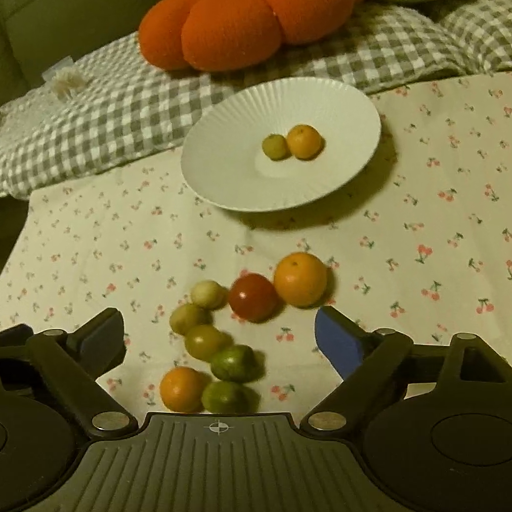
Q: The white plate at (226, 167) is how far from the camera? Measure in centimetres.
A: The range from the camera to the white plate at (226, 167) is 38.5 cm.
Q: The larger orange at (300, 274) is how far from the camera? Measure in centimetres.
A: The range from the camera to the larger orange at (300, 274) is 25.8 cm.
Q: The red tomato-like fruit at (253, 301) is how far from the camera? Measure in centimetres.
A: The range from the camera to the red tomato-like fruit at (253, 301) is 26.8 cm.
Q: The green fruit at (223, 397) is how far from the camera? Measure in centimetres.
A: The range from the camera to the green fruit at (223, 397) is 22.6 cm.
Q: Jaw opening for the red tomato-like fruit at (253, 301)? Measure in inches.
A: Side to side, the width of the red tomato-like fruit at (253, 301) is about 1.5 in.
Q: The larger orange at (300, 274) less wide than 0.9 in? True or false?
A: false
